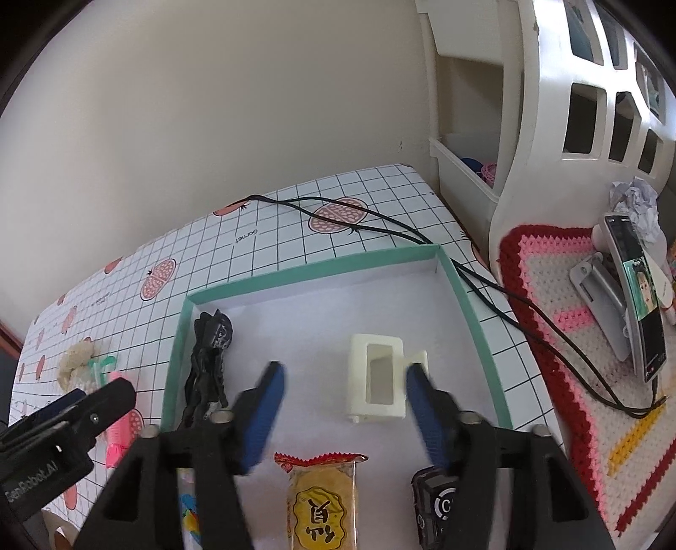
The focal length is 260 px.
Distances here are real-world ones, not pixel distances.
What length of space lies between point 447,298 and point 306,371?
119mm

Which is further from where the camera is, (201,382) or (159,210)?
(159,210)

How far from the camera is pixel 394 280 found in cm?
20.9

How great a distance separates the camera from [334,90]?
0.303 m

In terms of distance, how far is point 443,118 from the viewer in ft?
1.124

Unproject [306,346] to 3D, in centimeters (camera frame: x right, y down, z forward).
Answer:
(-2.6, 3.7, 19.1)

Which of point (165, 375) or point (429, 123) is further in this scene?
point (429, 123)

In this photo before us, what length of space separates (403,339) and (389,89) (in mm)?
378

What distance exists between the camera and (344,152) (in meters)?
0.390

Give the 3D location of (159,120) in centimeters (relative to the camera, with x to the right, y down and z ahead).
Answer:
(-29.7, -28.7, 26.9)

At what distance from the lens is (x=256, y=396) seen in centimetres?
8.6

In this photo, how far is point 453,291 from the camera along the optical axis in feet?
0.624

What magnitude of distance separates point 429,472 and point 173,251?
394 millimetres

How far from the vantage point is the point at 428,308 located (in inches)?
7.44

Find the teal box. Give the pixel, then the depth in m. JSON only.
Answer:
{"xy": [459, 292], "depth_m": 0.173}

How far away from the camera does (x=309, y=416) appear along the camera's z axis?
160mm

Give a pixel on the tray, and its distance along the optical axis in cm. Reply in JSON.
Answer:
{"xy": [478, 330], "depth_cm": 15.0}

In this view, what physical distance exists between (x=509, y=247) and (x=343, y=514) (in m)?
0.233

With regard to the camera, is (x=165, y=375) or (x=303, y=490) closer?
(x=303, y=490)
